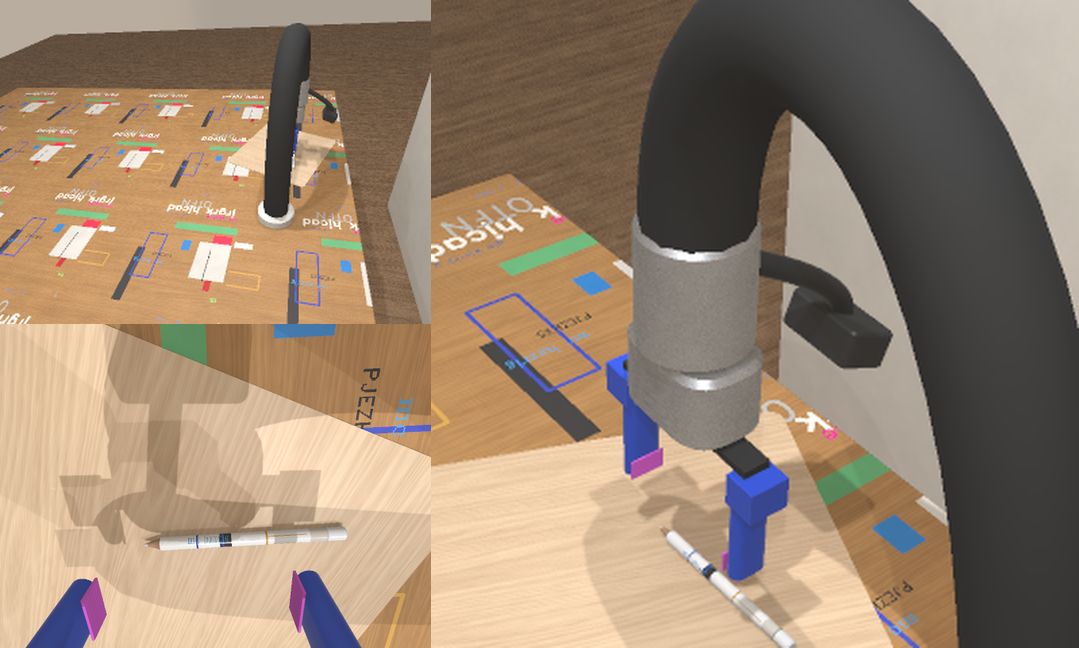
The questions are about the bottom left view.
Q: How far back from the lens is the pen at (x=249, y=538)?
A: I'd say 14.8cm.
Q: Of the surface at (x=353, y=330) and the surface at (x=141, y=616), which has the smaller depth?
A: The surface at (x=353, y=330) is closer.
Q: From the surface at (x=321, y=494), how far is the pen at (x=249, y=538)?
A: About 5.0cm.
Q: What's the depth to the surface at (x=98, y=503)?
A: Looks like 14.8cm.
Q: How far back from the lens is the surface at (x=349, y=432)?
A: Estimated at 13.3cm.
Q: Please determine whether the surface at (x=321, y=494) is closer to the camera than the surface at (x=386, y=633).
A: Yes
